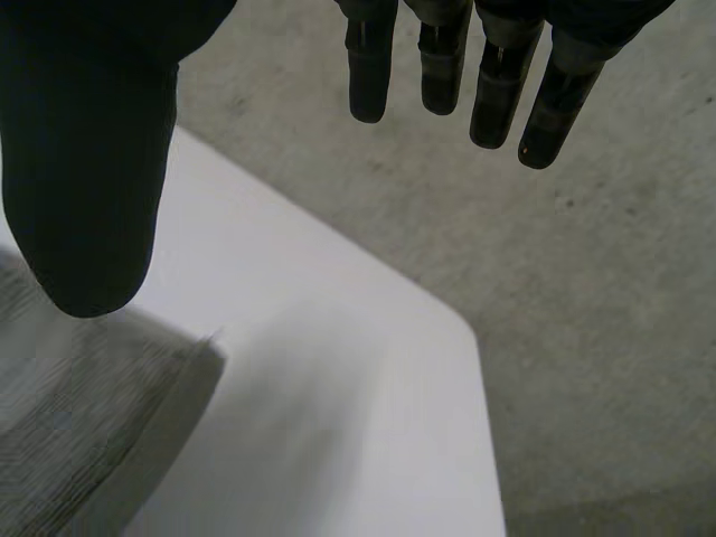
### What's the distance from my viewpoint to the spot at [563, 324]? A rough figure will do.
62 cm

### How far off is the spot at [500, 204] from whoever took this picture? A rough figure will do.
58 cm

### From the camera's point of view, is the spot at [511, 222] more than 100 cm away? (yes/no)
no

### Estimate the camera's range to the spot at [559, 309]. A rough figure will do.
62 cm

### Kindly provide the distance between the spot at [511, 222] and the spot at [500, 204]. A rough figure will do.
3 cm

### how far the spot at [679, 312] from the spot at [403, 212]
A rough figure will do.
40 cm

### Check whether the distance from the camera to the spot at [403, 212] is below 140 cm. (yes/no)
yes

